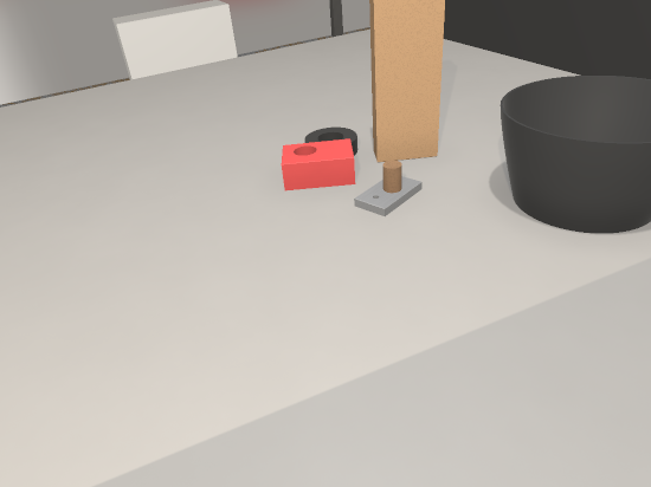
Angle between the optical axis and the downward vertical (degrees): 56
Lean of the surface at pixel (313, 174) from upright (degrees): 0
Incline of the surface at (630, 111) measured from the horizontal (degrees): 78
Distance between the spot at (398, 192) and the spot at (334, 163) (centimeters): 7.5
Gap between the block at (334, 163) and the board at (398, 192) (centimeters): 2.8
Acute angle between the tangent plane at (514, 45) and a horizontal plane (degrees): 90
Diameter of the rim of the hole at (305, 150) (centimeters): 2.5
